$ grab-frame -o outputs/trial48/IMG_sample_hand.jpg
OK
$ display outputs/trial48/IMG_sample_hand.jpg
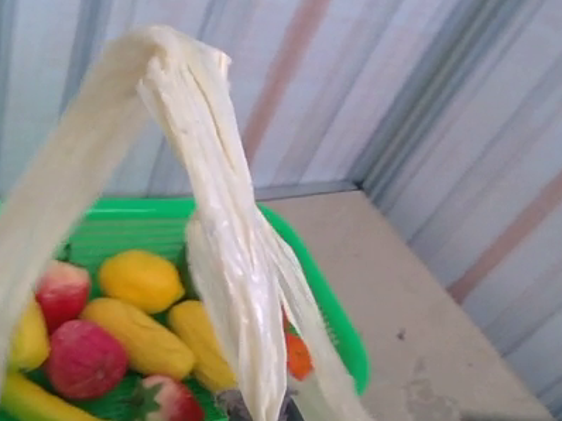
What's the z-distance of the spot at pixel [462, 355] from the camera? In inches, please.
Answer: 30.3
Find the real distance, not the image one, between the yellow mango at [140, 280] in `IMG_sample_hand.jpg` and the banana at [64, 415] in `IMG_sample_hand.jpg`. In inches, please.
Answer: 5.9
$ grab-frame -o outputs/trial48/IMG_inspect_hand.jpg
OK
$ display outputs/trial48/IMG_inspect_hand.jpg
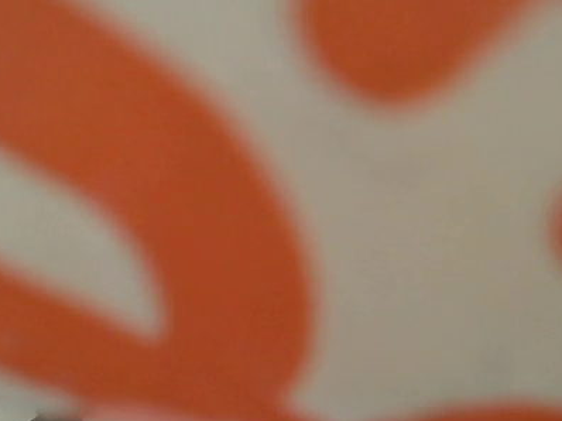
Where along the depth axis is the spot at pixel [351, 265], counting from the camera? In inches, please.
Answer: 10.5
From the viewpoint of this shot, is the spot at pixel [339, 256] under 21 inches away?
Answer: yes
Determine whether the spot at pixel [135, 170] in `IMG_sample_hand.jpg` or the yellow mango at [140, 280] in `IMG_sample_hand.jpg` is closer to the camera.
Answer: yellow mango at [140, 280] in `IMG_sample_hand.jpg`
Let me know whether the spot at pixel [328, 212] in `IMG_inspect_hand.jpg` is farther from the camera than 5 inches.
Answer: yes
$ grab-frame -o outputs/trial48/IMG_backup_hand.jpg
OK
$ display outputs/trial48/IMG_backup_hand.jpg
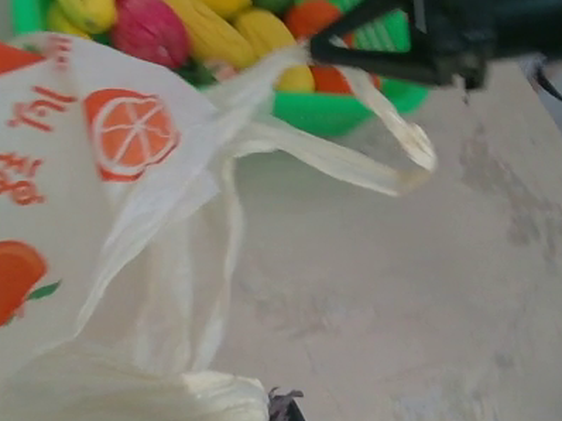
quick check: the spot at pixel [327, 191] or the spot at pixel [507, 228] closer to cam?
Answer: spot at pixel [327, 191]
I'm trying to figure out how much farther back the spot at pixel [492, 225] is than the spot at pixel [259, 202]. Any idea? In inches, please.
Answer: 4.7
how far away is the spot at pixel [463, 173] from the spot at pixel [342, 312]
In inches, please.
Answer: 10.4
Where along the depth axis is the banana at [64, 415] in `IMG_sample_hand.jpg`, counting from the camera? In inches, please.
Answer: 17.2
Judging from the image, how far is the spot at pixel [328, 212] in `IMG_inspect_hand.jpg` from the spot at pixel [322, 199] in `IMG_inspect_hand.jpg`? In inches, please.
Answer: 0.3
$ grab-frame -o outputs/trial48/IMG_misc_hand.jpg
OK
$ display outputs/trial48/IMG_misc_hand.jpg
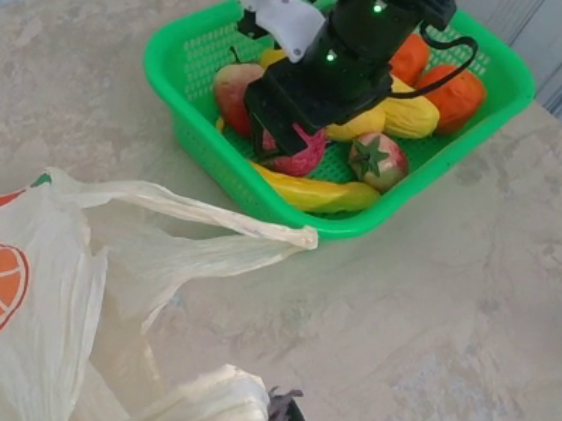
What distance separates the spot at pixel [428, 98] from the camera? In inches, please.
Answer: 24.2
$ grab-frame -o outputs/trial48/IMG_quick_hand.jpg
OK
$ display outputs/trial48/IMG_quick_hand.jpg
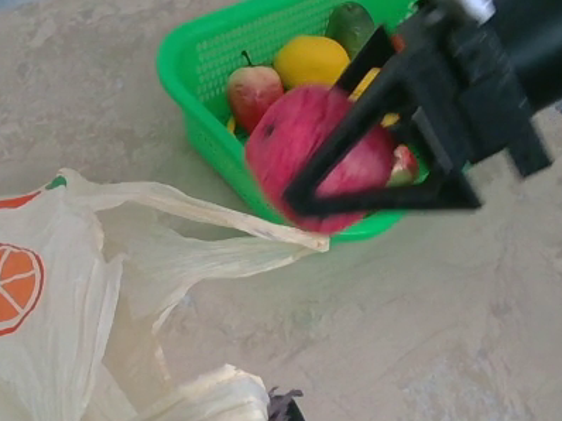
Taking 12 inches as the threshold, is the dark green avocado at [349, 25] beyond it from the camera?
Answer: yes
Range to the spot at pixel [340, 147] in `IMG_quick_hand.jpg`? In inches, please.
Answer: 9.0
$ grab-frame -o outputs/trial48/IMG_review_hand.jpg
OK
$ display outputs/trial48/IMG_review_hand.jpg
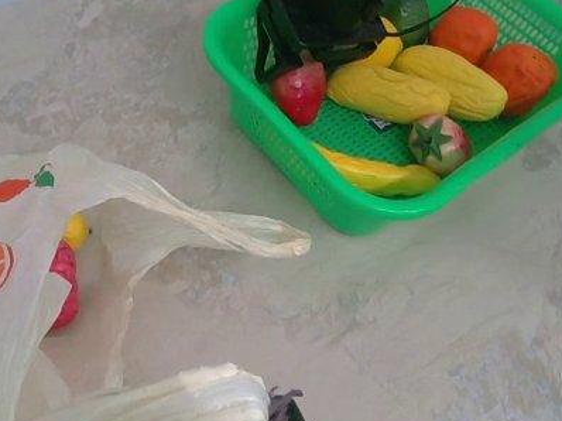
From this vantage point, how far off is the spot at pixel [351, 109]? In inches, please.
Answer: 23.0
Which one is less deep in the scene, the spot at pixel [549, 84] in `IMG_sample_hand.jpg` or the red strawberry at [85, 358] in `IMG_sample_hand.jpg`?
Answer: red strawberry at [85, 358] in `IMG_sample_hand.jpg`
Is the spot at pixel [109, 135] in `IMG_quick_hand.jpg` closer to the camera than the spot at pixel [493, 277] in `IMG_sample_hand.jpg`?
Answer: yes
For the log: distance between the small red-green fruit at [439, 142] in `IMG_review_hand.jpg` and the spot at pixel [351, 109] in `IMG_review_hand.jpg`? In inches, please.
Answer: 4.1
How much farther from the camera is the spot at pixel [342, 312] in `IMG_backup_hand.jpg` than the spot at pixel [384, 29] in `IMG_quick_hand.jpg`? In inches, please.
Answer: 9.0
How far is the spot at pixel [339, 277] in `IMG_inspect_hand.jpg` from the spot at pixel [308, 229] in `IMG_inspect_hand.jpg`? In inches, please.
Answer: 1.1
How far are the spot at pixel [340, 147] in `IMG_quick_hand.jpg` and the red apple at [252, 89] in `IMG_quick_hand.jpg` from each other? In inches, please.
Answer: 13.1
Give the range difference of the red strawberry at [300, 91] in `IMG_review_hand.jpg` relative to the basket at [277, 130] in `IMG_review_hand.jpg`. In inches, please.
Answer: 3.9
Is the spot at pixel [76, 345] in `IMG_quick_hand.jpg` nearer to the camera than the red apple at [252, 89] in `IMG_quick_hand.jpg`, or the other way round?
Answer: spot at pixel [76, 345] in `IMG_quick_hand.jpg`
